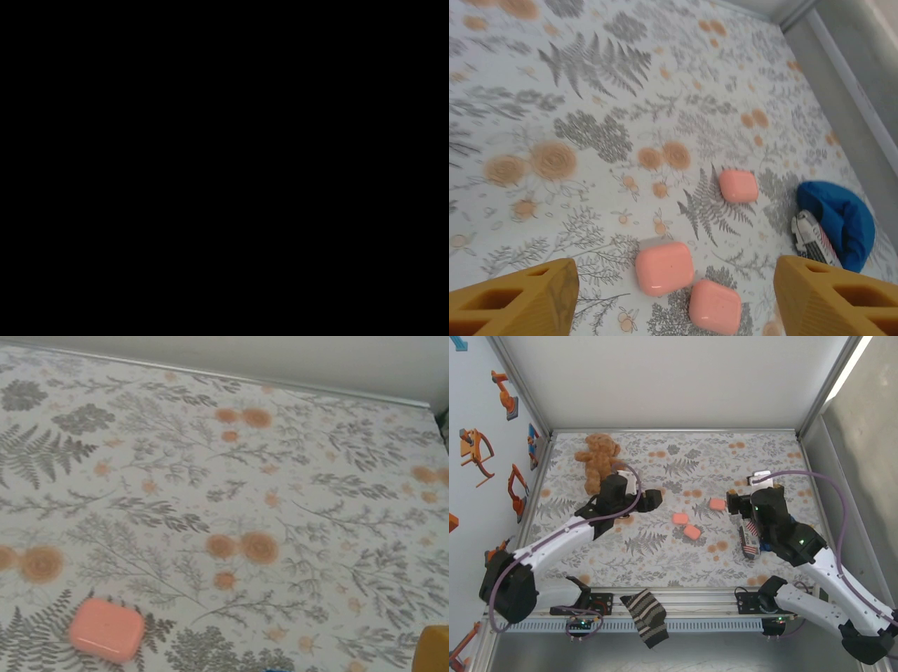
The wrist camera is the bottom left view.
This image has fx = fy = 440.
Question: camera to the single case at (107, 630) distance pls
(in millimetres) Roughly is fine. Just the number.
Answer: 359

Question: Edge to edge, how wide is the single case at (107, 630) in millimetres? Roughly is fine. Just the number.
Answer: 59

